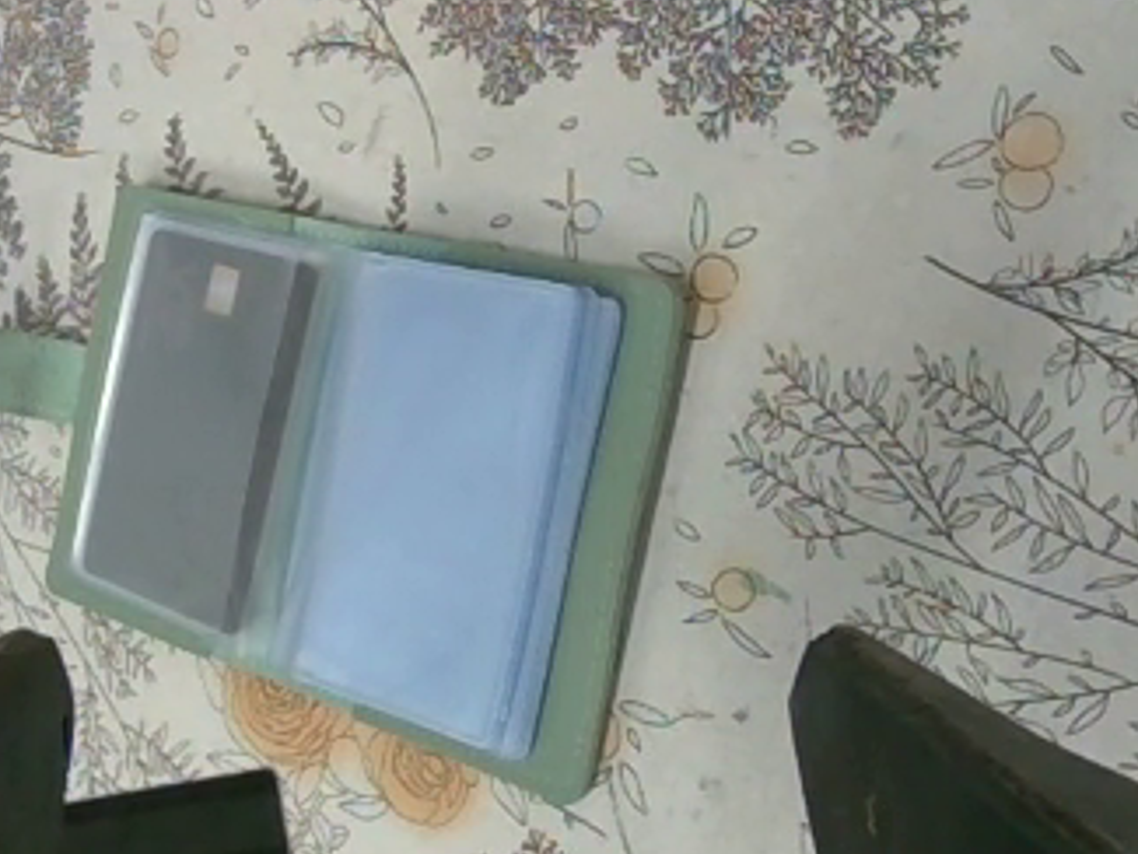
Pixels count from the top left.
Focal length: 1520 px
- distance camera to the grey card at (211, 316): 35.1 cm
